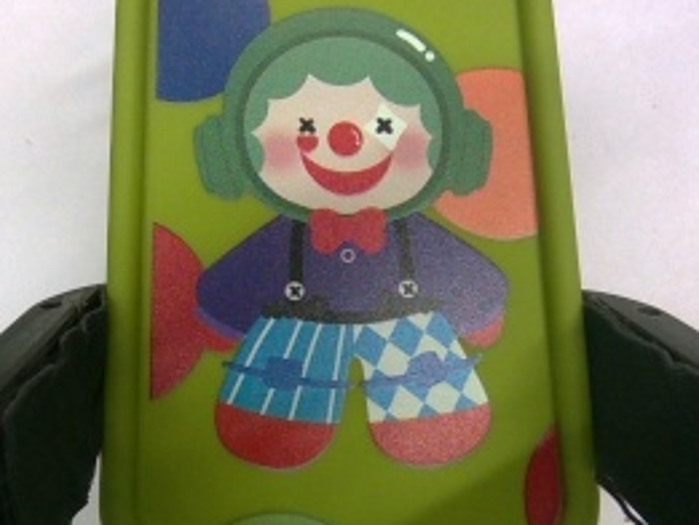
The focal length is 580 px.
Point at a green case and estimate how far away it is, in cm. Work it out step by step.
Pixel: (346, 462)
Edge pixels: (108, 293), (579, 293)
Apparent size = 579 − 108 = 471 px
Physical size ≈ 6.9 cm
Depth = focal length × physical size ÷ apparent size = 580 × 6.9 ÷ 471 = 8.5 cm
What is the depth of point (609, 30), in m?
0.173
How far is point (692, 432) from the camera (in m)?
0.065
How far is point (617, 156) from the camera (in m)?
0.160
